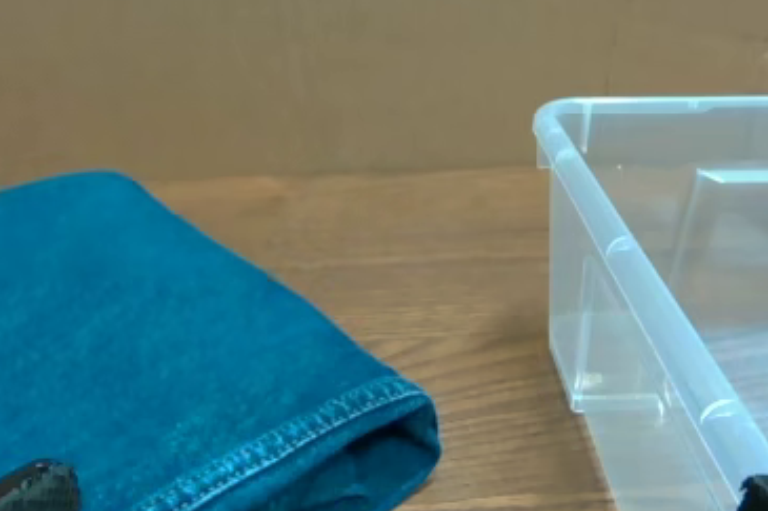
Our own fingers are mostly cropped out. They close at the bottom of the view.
How far do the arm's fingertips sit from the denim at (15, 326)? -> 268 mm
